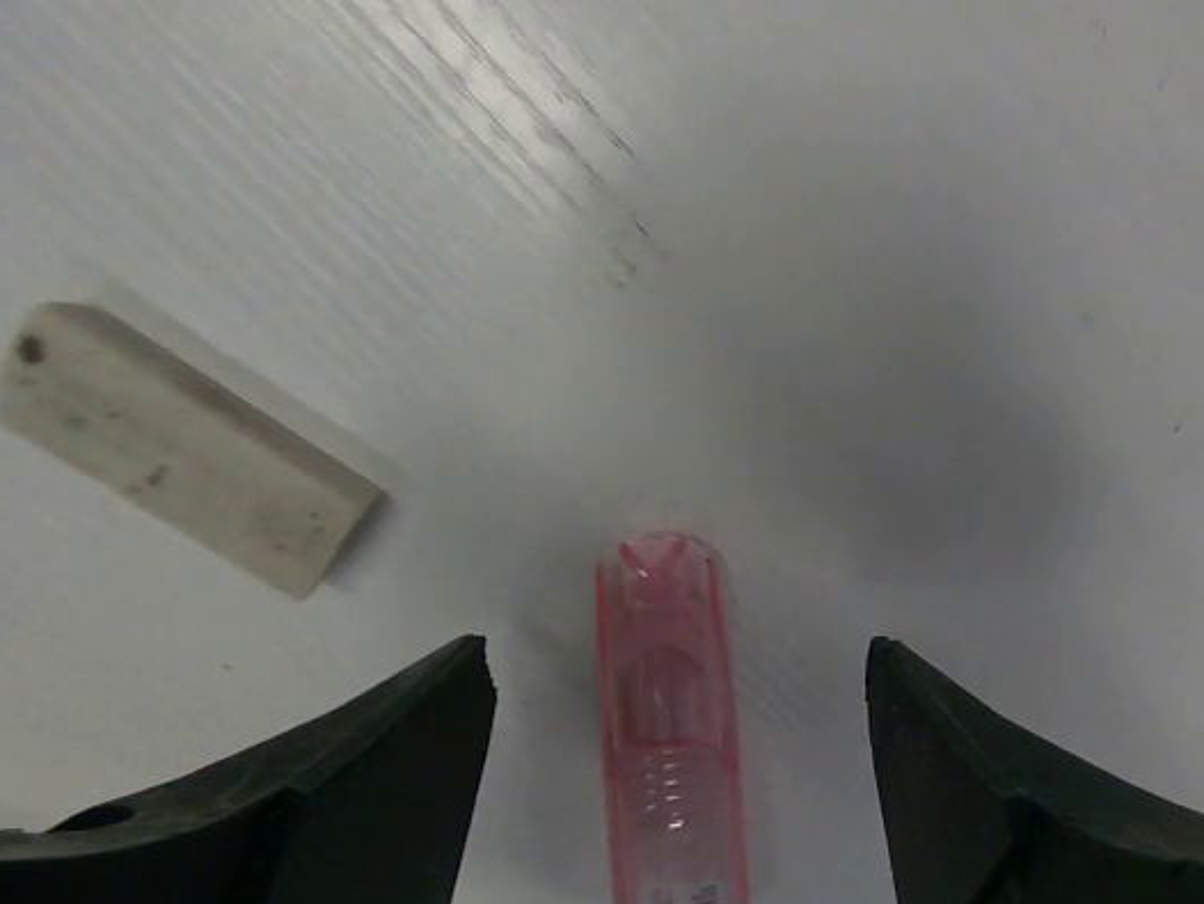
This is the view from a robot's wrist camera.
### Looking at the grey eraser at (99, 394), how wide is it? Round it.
0.02 metres

